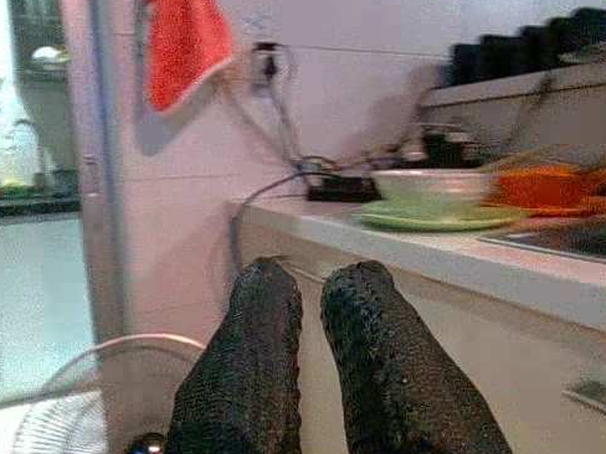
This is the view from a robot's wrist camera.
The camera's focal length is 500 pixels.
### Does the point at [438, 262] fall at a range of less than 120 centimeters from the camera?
yes

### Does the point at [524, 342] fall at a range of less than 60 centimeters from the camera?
yes

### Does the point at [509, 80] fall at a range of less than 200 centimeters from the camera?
yes

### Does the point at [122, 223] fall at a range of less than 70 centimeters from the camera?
no

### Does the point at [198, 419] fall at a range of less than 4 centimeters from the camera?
no

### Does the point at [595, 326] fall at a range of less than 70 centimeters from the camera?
yes

